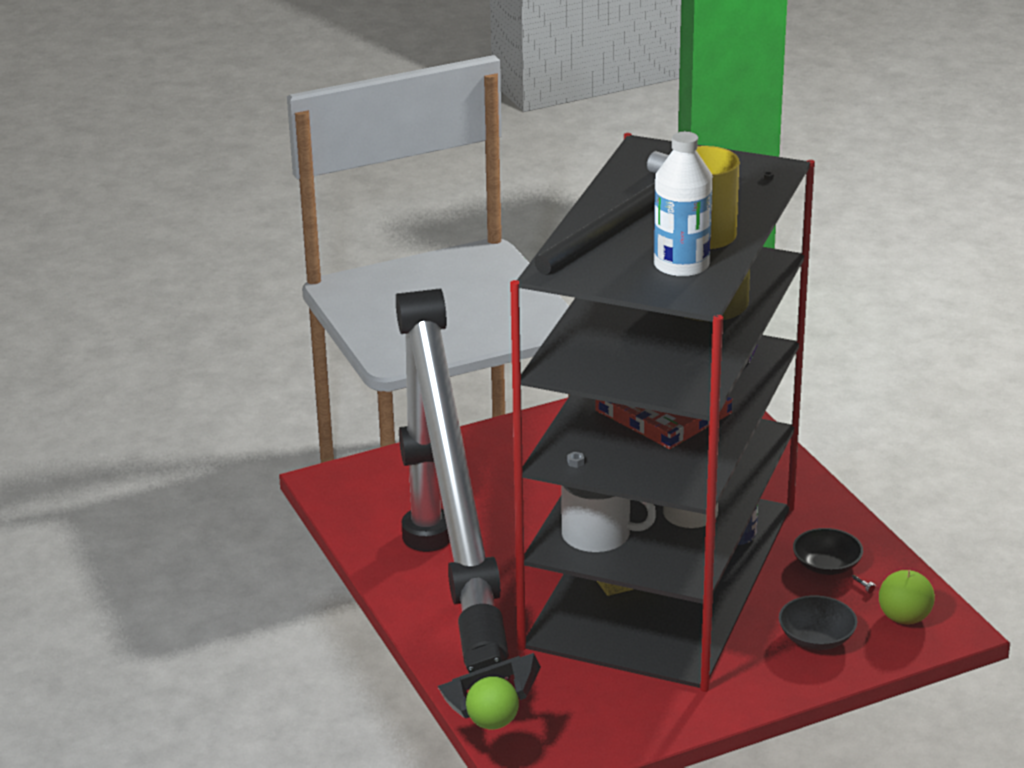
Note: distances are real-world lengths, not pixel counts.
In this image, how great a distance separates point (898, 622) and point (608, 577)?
1.372 feet

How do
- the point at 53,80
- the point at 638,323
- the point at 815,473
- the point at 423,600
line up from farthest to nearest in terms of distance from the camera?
1. the point at 53,80
2. the point at 815,473
3. the point at 423,600
4. the point at 638,323

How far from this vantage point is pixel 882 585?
3.013 meters

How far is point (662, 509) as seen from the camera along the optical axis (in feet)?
9.862

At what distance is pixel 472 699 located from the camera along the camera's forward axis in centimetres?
272.3

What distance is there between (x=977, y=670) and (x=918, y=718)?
7.08 inches

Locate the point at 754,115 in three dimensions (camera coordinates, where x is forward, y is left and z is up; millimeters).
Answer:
(5036, -543, 601)

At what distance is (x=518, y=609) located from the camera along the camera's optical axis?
2.952 m

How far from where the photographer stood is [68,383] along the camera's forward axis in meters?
4.923

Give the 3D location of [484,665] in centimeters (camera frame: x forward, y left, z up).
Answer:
(277.9, 3.4, -34.8)

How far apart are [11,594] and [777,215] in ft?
6.669

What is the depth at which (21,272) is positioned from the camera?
5.353m

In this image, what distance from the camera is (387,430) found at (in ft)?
13.461

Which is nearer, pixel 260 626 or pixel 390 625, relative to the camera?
pixel 390 625

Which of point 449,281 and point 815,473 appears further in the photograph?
point 449,281

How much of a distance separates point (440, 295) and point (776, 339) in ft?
1.602

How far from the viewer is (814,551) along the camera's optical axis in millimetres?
3155
